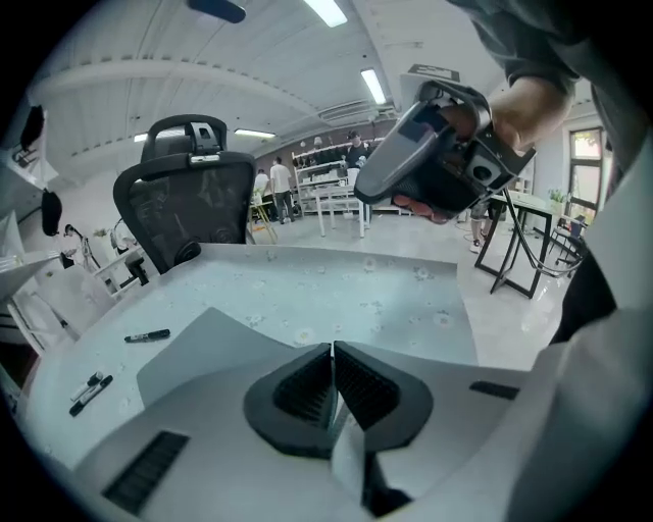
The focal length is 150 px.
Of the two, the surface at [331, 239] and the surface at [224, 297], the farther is the surface at [331, 239].
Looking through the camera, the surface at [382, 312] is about 0.170 m away.
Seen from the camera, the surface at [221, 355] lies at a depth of 0.137 m.
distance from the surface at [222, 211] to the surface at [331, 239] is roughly 2.087 m
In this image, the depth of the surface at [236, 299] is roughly 0.227 m.
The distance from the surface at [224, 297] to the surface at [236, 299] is 0.030 m.
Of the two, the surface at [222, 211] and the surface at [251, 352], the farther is the surface at [222, 211].
